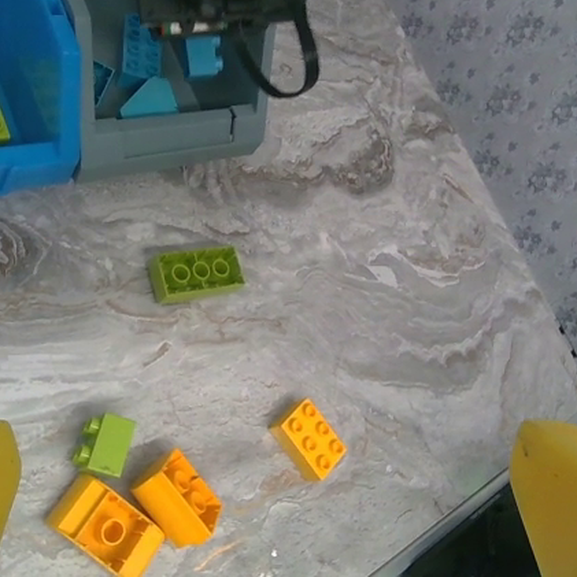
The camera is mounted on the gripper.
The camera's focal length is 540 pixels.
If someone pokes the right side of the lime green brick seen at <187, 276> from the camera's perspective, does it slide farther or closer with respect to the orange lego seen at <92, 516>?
closer
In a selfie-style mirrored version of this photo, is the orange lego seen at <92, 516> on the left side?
no
